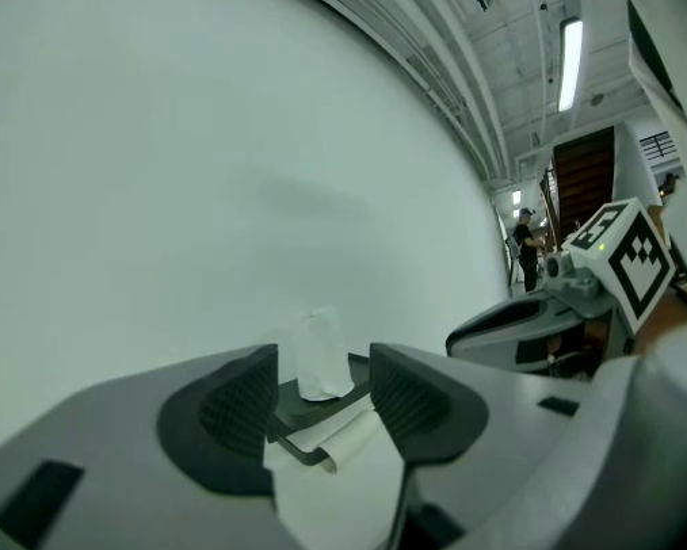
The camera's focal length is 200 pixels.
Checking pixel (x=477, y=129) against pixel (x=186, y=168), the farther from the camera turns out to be pixel (x=477, y=129).
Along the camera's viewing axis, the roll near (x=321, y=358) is 212 mm out.
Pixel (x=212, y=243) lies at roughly 219 mm from the camera.
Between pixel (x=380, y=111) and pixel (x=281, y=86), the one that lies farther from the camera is pixel (x=380, y=111).
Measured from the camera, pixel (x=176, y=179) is 188 mm away.
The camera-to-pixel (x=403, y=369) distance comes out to 78 mm.
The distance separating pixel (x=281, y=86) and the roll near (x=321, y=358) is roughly 515 mm.
